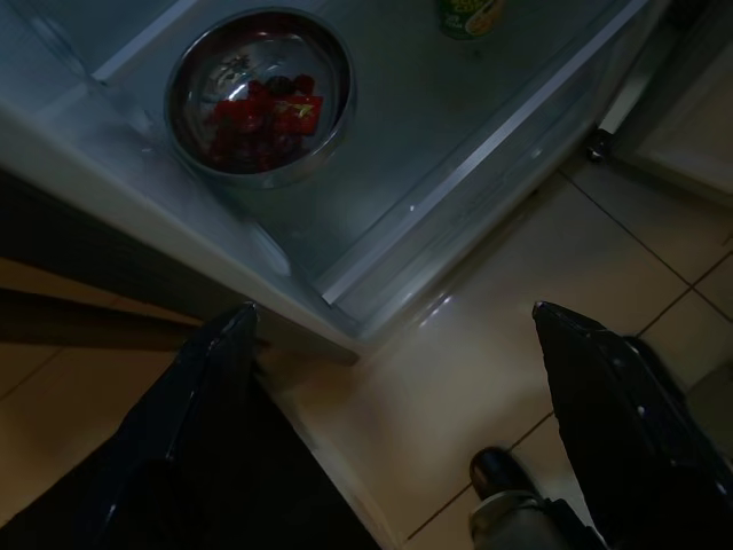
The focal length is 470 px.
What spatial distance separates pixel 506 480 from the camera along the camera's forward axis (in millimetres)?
625

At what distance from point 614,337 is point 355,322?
0.50 m

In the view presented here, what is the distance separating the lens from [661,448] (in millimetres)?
65

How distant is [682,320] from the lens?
0.67m

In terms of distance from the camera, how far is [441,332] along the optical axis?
705mm

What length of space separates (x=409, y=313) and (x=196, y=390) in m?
0.64

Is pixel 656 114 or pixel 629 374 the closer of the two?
pixel 629 374

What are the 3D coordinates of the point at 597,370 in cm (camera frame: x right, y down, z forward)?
(3.9, 1.7, 8.0)

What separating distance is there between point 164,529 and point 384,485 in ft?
2.17

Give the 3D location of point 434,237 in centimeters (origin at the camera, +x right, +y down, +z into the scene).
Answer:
(8.1, -4.5, 59.3)

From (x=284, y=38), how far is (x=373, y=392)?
1.592 ft

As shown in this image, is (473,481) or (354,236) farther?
(473,481)

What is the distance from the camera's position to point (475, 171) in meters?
0.49

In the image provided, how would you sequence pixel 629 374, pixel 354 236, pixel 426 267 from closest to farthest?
pixel 629 374
pixel 354 236
pixel 426 267

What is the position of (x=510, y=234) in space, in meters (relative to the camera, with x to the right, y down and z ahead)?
(0.216, -0.060, 0.723)

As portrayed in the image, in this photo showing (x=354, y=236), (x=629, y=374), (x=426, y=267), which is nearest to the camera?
(x=629, y=374)

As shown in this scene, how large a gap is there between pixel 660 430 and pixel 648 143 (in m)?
0.69

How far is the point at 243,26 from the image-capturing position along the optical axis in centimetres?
41.2

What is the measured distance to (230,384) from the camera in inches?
3.55

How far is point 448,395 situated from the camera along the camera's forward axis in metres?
0.69

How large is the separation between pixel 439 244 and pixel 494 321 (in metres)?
0.17

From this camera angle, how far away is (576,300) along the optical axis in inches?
27.21

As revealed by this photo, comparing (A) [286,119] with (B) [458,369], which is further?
(B) [458,369]
